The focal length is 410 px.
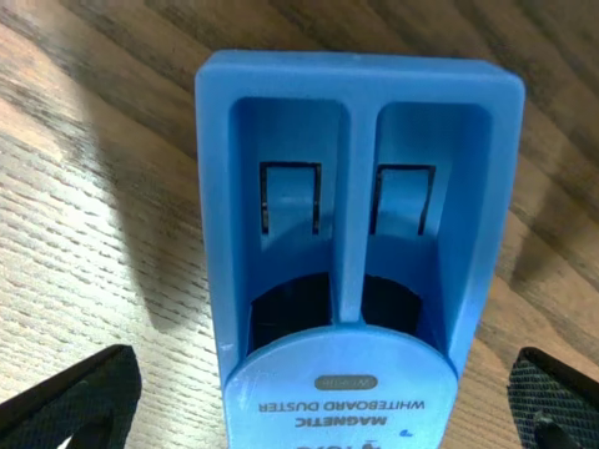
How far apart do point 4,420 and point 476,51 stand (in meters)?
0.10

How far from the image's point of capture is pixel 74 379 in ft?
0.26

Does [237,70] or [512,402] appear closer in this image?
[237,70]

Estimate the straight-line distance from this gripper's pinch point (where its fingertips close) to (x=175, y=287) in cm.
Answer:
4.1

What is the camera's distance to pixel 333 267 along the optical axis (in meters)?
0.08

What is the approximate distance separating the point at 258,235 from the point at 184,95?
1.23 inches

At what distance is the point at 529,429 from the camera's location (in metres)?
0.09

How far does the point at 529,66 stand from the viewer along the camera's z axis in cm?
7.7

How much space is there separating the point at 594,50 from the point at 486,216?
4.2cm

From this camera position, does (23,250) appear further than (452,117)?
Yes

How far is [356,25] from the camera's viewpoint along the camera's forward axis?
0.07 m

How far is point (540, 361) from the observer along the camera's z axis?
8.2 cm

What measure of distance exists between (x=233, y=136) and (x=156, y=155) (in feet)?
0.09

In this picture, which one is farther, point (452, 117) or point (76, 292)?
point (76, 292)

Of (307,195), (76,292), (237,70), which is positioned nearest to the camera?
(237,70)

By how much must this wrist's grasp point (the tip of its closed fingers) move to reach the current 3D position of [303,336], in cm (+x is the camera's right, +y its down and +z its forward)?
(-0.3, -1.3, -1.8)

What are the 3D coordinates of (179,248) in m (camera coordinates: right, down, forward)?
(-0.028, 0.006, 0.098)

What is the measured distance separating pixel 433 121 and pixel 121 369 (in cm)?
8.6

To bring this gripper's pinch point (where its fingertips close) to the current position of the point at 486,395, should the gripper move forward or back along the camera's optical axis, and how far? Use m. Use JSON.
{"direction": "forward", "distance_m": 0.031}

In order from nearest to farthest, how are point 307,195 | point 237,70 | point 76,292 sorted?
point 237,70, point 307,195, point 76,292

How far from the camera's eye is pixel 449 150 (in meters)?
0.08

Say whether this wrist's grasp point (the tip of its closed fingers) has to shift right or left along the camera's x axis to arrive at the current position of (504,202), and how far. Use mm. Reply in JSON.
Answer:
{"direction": "right", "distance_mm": 31}

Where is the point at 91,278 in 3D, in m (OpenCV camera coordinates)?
(-0.051, 0.013, 0.102)

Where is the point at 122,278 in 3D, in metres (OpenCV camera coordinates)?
(-0.043, 0.013, 0.102)

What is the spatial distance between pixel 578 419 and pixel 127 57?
0.11 metres

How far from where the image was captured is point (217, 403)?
4.95 inches

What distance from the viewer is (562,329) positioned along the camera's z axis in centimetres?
11.3
